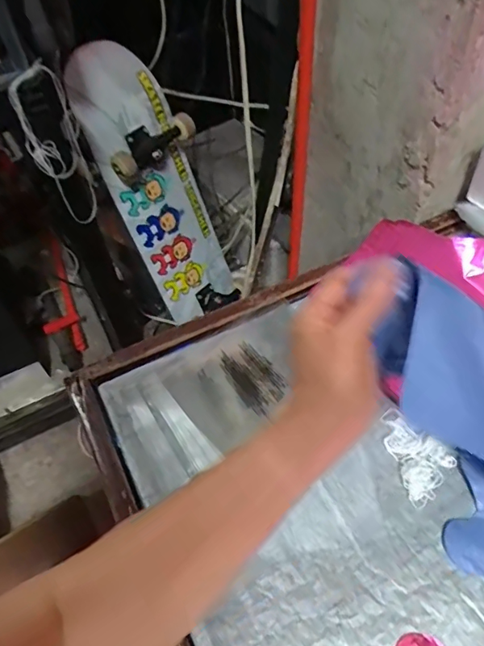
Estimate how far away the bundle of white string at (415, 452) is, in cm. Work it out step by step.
Opposite edges: (383, 414), (454, 468)
Real size ≈ 8.0 cm
Size in pixels = √((454 − 383)² + (468 − 414)²) = 89 px
Focal length ≈ 500 px
Depth = focal length × real size / size in pixels = 500 × 8.0 / 89 = 44.9 cm
